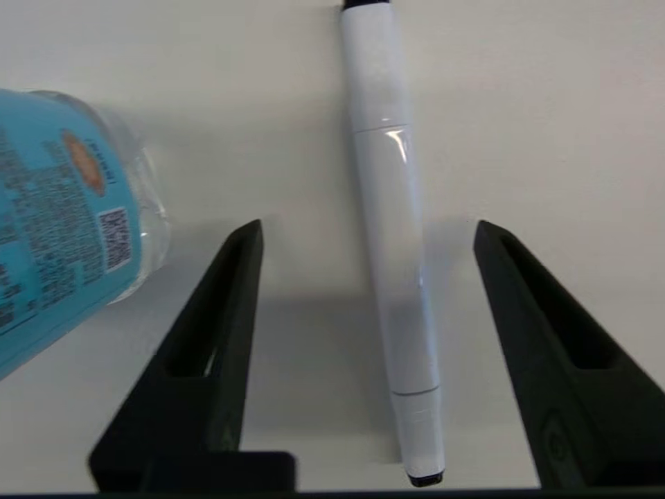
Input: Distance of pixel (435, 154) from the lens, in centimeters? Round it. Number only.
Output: 14
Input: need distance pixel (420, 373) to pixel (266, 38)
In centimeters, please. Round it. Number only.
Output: 12
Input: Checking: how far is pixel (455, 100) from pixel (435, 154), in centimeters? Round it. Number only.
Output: 2
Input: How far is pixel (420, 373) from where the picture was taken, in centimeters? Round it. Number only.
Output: 15
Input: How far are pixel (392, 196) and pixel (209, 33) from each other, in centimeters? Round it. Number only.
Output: 7
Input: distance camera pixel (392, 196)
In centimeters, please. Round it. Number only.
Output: 14
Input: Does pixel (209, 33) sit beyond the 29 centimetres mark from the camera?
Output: no
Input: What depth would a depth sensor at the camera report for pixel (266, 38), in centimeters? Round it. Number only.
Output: 14
